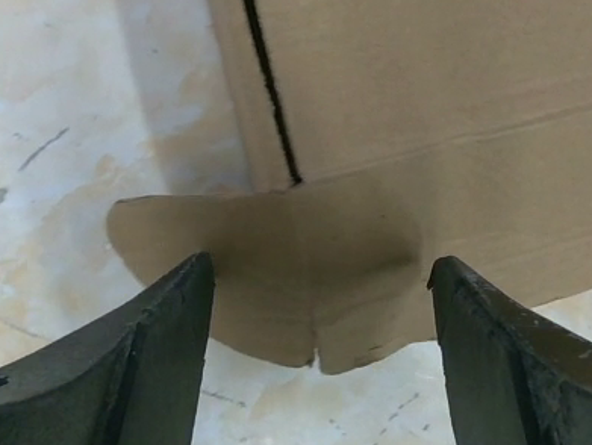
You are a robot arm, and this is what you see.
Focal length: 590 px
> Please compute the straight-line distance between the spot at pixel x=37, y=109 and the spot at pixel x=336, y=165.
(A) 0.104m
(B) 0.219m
(A) 0.104m
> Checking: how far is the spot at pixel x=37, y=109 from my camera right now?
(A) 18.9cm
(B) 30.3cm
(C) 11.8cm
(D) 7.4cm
(A) 18.9cm
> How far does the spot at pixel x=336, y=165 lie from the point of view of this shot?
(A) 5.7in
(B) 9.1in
(A) 5.7in
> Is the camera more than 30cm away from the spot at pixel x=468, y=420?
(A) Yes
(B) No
(B) No
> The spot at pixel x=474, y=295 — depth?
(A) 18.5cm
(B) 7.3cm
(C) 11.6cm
(C) 11.6cm
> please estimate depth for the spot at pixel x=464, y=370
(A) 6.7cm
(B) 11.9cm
(B) 11.9cm
